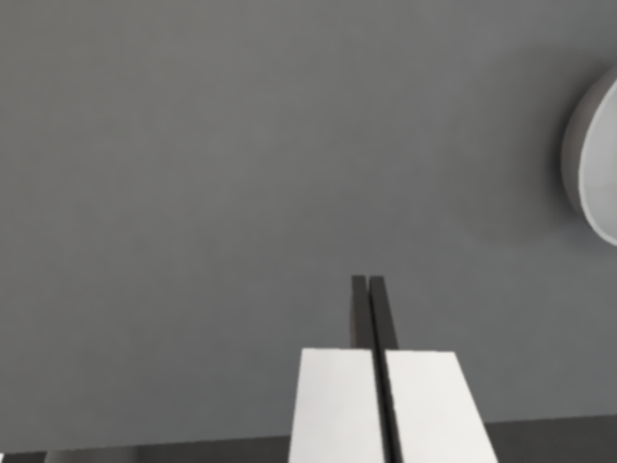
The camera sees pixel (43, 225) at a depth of 22.6 centimetres.
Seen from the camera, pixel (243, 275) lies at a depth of 26.1 centimetres.
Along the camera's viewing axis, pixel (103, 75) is 21.2 centimetres out.
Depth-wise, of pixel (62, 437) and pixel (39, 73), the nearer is pixel (39, 73).
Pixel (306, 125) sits 24.2 centimetres from the camera.
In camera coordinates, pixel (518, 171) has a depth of 28.6 centimetres.
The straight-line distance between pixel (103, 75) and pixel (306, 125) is 9.3 centimetres.
